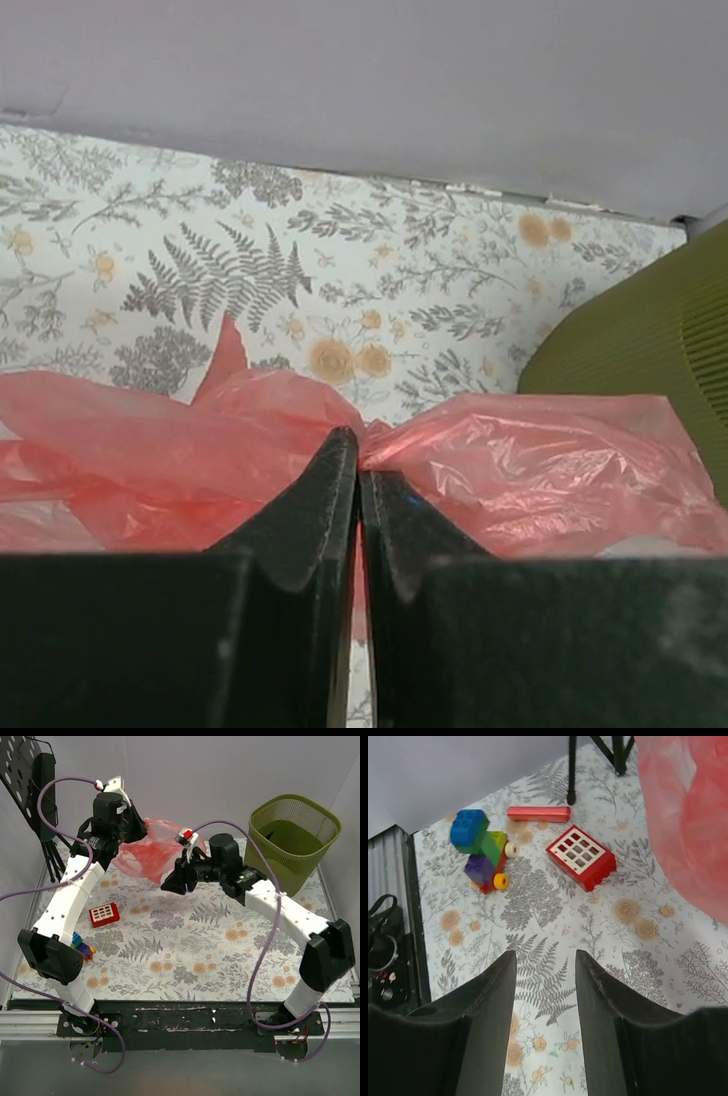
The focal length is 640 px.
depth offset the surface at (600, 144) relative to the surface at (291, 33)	19.6 centimeters
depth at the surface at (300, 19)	43.8 centimeters
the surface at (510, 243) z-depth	66.4 centimeters
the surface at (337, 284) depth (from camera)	56.2 centimeters
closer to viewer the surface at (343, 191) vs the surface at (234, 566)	The surface at (234, 566)
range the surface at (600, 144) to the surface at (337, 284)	31.6 centimeters
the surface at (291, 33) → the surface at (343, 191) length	16.4 centimeters
